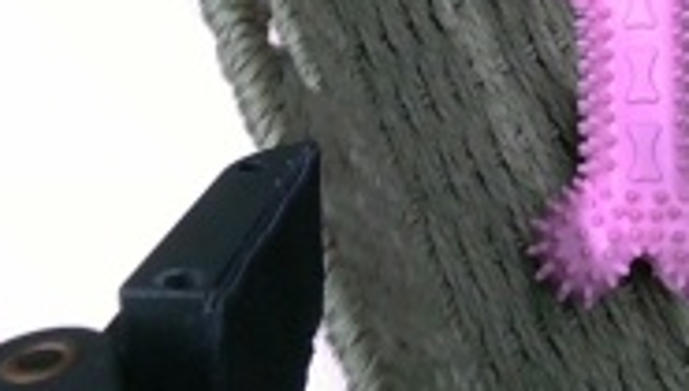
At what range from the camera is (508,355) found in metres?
0.230

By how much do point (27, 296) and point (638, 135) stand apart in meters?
0.201

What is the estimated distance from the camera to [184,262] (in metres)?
0.076

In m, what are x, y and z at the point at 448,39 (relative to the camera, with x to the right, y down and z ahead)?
(0.033, -0.049, 0.248)

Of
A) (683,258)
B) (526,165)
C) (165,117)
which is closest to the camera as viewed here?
(683,258)

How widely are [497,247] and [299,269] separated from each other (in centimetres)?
15.2

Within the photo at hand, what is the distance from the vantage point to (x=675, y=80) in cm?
19.9

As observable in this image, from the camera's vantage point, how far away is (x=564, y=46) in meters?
0.236

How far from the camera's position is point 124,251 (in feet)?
0.905

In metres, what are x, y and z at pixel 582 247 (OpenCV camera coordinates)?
(0.061, 0.013, 0.200)

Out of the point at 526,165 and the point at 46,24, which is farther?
the point at 46,24

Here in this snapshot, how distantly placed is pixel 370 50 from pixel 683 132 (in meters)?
0.101

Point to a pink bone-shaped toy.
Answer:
(642, 121)

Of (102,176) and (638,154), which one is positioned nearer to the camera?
(638,154)

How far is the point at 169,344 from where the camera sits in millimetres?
72

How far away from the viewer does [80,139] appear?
0.938ft

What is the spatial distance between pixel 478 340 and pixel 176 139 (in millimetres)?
118

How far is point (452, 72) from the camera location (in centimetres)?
24.5
